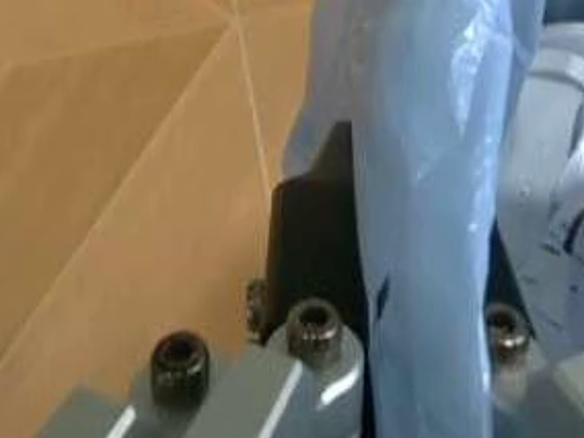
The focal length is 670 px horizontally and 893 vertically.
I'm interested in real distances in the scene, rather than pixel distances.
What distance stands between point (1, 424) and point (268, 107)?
0.279 m

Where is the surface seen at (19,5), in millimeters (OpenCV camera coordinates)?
(-253, -150, 623)

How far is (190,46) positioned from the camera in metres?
0.611

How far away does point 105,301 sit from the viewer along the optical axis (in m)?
0.521

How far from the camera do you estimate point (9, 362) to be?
1.650 ft

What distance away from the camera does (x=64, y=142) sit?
22.47 inches

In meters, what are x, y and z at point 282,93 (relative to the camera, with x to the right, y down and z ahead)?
(-0.007, -0.084, 0.592)

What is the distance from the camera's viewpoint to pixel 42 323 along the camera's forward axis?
20.22 inches

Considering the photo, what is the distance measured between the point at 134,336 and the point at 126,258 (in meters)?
0.050

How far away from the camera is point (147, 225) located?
54.5 cm

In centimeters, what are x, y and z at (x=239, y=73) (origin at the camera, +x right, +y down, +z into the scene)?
(-4.6, -9.9, 60.2)

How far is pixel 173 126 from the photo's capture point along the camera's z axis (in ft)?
1.900

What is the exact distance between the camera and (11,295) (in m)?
0.521

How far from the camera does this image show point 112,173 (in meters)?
0.561
